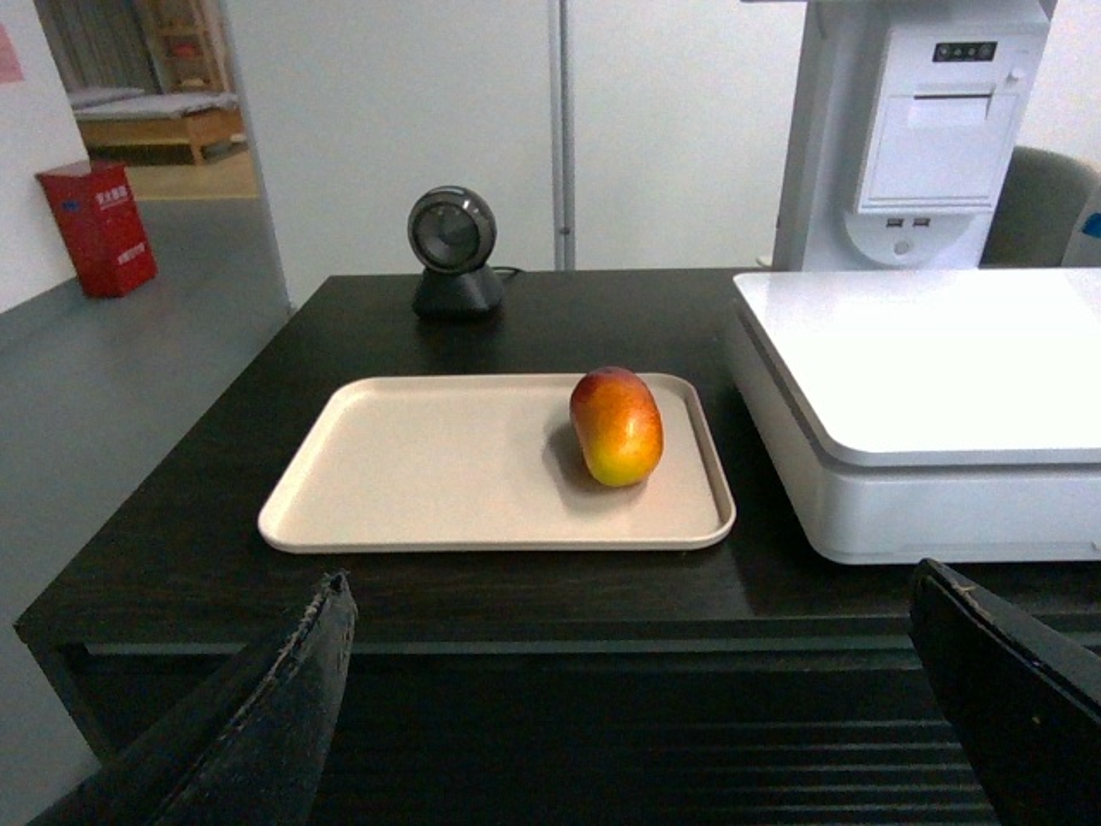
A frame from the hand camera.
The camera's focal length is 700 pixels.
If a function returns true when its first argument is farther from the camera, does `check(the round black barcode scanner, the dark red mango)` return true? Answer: Yes.
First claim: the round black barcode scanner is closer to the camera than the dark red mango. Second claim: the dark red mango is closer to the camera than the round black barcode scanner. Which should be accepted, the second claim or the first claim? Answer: The second claim.
